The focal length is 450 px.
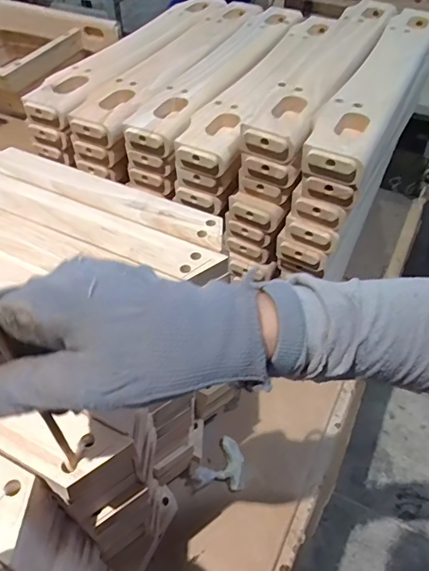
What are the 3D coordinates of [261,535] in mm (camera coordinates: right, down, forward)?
(54, 285, 509)

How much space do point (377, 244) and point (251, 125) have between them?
0.487 meters

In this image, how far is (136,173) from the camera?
588mm

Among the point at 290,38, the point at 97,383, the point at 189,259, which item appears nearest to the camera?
the point at 97,383

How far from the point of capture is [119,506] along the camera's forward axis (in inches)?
13.29

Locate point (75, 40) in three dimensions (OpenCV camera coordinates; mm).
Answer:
(-348, -612, 1147)

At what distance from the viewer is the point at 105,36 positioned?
1.141 meters

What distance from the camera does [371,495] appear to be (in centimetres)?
129.1

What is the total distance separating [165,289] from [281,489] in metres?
0.445

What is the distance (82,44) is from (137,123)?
785 mm

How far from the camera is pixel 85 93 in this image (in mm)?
600

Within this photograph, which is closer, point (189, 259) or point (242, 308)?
point (242, 308)

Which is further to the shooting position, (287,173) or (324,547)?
(324,547)

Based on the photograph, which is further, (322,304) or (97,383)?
(322,304)

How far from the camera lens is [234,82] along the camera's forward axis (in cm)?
61.5

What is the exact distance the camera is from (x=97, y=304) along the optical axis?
0.592ft

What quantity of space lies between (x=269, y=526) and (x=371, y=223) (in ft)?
1.958

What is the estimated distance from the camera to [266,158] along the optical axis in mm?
492

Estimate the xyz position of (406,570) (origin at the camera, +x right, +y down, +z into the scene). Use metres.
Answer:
(0.500, 0.742, 1.160)

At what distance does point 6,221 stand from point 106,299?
0.970 feet

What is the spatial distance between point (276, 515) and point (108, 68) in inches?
24.71

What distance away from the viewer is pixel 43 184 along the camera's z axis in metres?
0.468

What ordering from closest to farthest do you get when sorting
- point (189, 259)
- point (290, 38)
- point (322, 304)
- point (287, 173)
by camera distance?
point (322, 304), point (189, 259), point (287, 173), point (290, 38)
